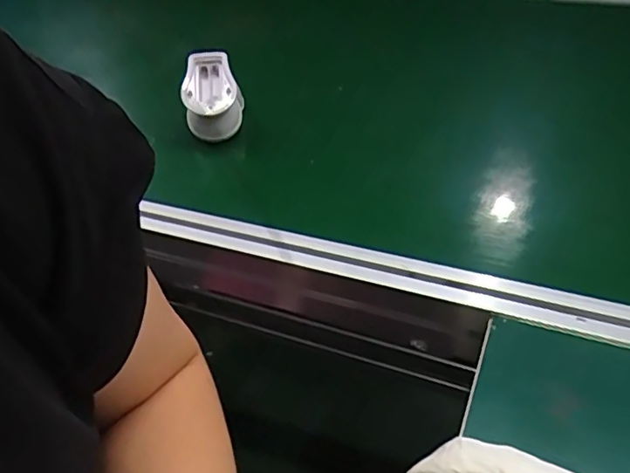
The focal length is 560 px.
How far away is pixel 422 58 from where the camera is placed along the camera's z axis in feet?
2.57

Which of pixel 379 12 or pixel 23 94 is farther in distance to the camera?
pixel 379 12

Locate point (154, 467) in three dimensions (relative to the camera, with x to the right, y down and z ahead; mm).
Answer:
(-84, 121, 294)

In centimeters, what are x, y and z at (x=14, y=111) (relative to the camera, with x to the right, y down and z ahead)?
(-11.7, -4.9, 21.8)

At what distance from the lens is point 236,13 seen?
3.752ft

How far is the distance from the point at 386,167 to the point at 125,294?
709 millimetres

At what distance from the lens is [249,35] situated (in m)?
1.12

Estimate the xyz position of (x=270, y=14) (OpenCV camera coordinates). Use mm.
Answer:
(-85, -430, 1089)

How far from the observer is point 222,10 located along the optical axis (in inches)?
45.88

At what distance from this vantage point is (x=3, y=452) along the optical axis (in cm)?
19.8

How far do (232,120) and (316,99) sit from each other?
0.39m

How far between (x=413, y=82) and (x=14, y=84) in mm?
667

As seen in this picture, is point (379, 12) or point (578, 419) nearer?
point (578, 419)

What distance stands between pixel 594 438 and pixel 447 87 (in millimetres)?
457

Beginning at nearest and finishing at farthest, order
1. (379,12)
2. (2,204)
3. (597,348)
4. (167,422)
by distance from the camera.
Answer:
(2,204) → (167,422) → (597,348) → (379,12)

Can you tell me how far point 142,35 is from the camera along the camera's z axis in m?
1.24

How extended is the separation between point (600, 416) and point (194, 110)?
0.50 metres

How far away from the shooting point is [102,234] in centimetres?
25.1

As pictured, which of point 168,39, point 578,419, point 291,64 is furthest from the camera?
point 168,39

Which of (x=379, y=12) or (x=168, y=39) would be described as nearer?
(x=379, y=12)

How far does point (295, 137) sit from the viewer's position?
42.98 inches

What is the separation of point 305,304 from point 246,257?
0.07 meters

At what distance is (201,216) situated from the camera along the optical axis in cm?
52.5
